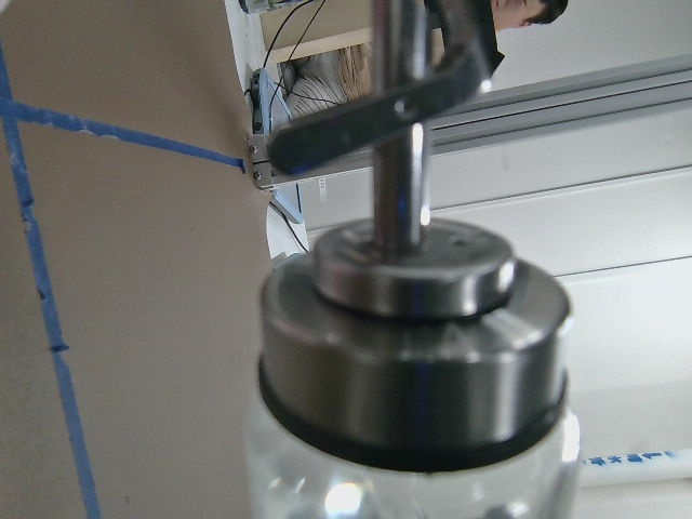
Q1. Could you check if the point at 176,454 is closer to the camera than 0.15 m?
A1. no

Q2. Pick the farther one: the point at 235,188 or the point at 284,491.
A2. point at 235,188

Q3. From this vantage point, how far off is the point at 260,137? (in meters) Digits only.
A3. 0.619

